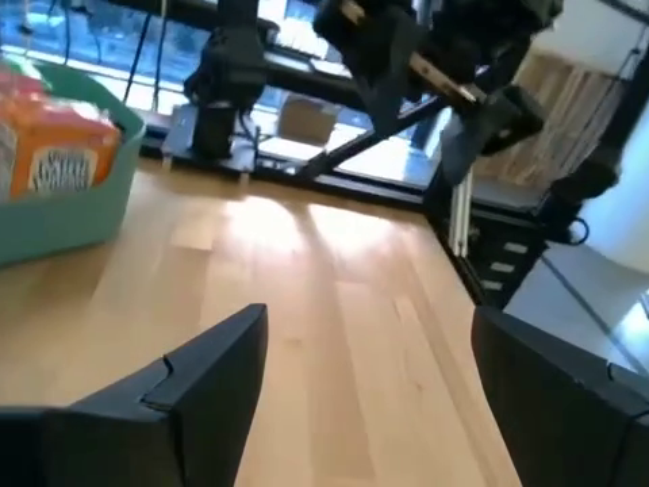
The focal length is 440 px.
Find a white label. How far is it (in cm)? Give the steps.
Location: (64, 164)
Edge pixels: (62, 146), (62, 191)
Span in the image = 191 − 146 = 45 px
Actual span ≈ 3.9 cm
Depth = focal length × actual span / span in the image = 440 × 3.9 / 45 = 38.1 cm
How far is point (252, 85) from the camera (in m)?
0.570
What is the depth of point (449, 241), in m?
0.665
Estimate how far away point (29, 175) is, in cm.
34.5
